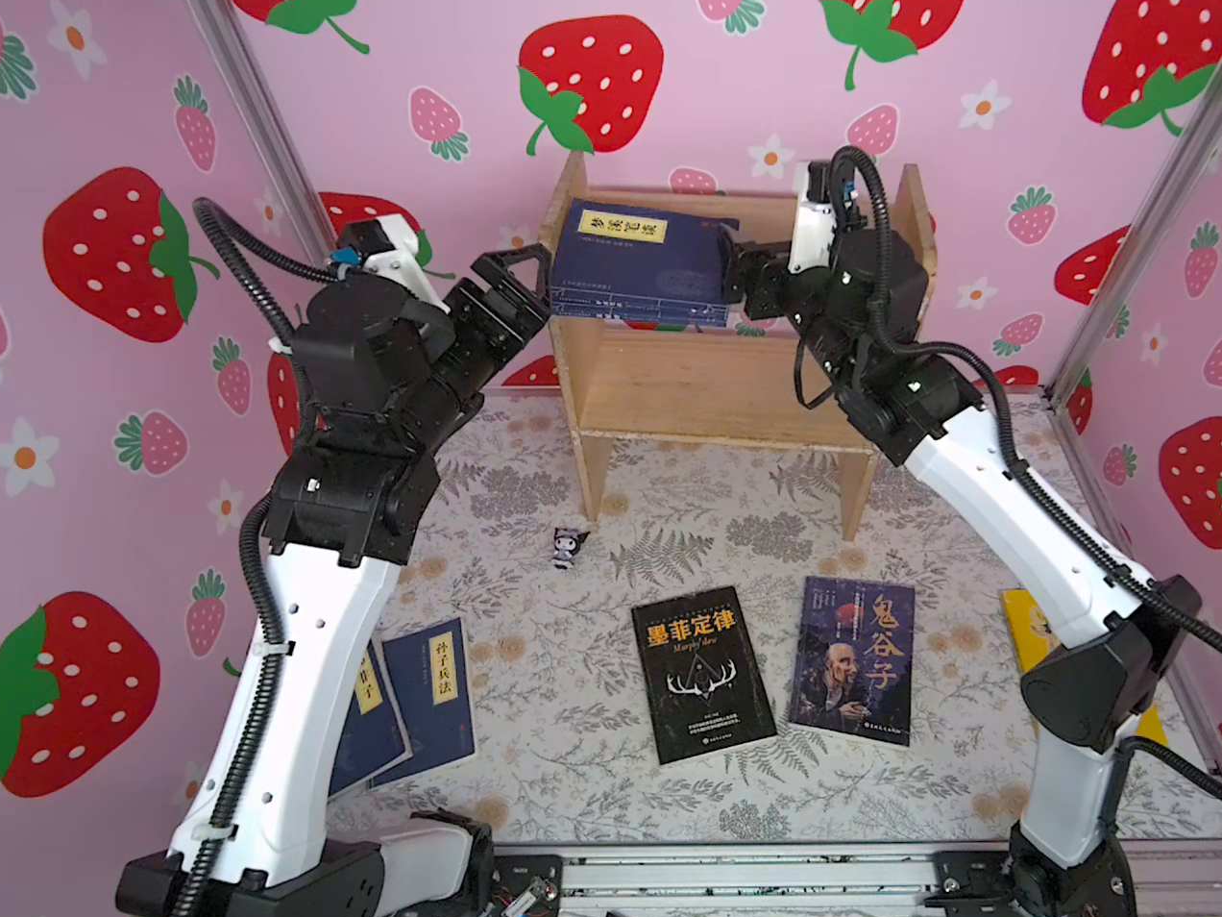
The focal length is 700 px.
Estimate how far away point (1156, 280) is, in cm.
103.9
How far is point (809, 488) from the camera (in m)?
1.111
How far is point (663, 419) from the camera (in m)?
0.916
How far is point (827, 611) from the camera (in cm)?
95.8
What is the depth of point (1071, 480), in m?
1.128
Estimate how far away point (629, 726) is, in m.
0.873
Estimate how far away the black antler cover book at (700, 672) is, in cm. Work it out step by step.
Opposite edges: (681, 594), (720, 751)
Real size: about 20.6 cm
Size in the image = sqrt((720 - 681)^2 + (751 - 594)^2) = 162 px
Depth = focal length * real size / size in the image = 700 * 20.6 / 162 = 89.0 cm
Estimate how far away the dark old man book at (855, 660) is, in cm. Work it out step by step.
Opposite edges: (795, 654), (915, 666)
Real size: about 15.2 cm
Size in the image = sqrt((915 - 795)^2 + (666 - 654)^2) = 121 px
Depth = focal length * real size / size in the image = 700 * 15.2 / 121 = 87.9 cm
